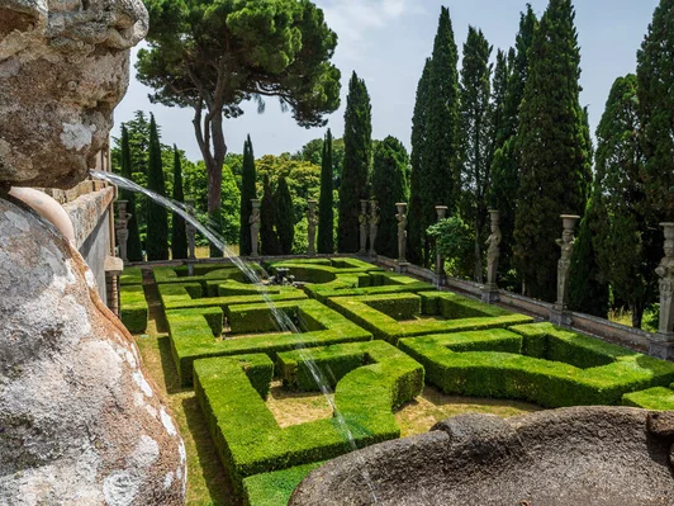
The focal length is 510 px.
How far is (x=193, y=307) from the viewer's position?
13.5 m

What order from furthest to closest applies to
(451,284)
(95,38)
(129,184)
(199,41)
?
(199,41), (451,284), (129,184), (95,38)

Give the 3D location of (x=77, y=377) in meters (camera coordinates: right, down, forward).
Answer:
(-0.48, 0.23, 0.94)

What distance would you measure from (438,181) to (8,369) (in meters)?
21.0

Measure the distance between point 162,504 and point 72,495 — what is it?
7.1 inches

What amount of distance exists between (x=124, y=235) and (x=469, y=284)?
13.1 metres

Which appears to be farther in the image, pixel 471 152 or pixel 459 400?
pixel 471 152

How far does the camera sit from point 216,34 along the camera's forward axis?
2257cm

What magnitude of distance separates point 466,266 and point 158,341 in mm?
12032

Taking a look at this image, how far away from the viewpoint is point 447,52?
68.7 feet

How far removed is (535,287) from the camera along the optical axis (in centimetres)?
1584

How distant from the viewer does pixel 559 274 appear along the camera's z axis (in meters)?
13.3

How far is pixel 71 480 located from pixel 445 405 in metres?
8.82

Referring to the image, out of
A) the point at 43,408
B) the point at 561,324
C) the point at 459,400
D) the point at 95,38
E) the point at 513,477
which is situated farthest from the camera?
the point at 561,324

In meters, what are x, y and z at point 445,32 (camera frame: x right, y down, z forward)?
(4.49, -9.15, 21.15)

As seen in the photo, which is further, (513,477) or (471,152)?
(471,152)

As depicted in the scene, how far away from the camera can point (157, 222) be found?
24.2 metres

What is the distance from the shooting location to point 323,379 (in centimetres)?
950

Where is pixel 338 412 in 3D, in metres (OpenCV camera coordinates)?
(0.03, 2.26, 7.20)

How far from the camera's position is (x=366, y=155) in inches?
1034

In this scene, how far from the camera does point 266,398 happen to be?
9159 mm

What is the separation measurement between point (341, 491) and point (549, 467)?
8.28ft
